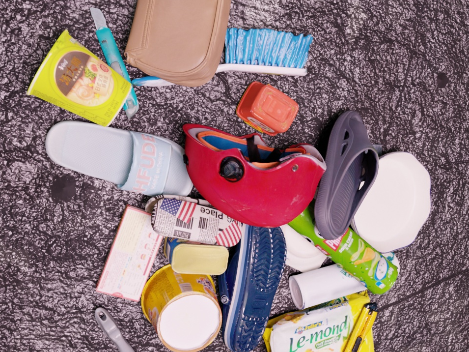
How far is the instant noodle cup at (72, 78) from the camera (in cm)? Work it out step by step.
Opposite edges: (43, 60), (120, 109)
Physical size across the line of sight ~ 14.0 cm
Size in pixels = sqrt((120 - 43)**2 + (109 - 60)**2) = 91 px
Focal length ~ 450 px
Depth = focal length * physical size / size in pixels = 450 * 14.0 / 91 = 69.2 cm
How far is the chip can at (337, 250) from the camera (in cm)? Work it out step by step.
Opposite edges: (302, 211), (393, 284)
Physical size across the line of sight ~ 21.3 cm
Size in pixels = sqrt((393 - 302)**2 + (284 - 211)**2) = 117 px
Depth = focal length * physical size / size in pixels = 450 * 21.3 / 117 = 81.9 cm
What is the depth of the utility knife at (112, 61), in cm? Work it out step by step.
Opposite edges: (95, 7), (134, 114)
Physical size across the line of sight ~ 18.6 cm
Size in pixels = sqrt((134 - 95)**2 + (114 - 7)**2) = 114 px
Depth = focal length * physical size / size in pixels = 450 * 18.6 / 114 = 73.4 cm
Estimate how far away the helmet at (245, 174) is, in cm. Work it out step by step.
Opposite edges: (184, 143), (324, 173)
Physical size across the line of sight ~ 23.4 cm
Size in pixels = sqrt((324 - 184)**2 + (173 - 143)**2) = 143 px
Depth = focal length * physical size / size in pixels = 450 * 23.4 / 143 = 73.6 cm
